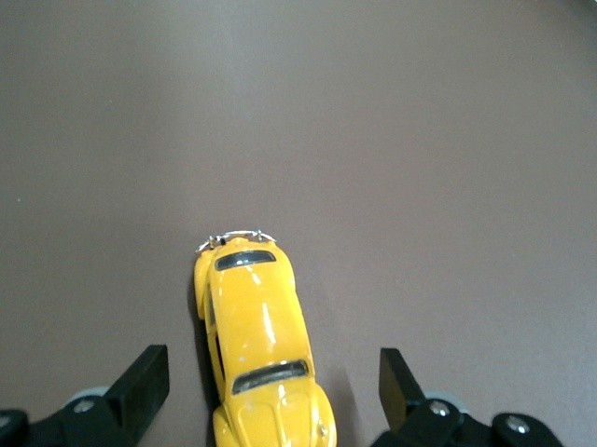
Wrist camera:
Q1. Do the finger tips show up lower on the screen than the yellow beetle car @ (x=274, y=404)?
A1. No.

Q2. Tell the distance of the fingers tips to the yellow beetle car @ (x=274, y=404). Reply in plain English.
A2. Distance from the claw tips to the yellow beetle car is estimated at 2.8 cm.

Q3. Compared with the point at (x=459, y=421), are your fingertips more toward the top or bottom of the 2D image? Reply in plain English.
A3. The fingertips are closer to the top edge than the point at (x=459, y=421).

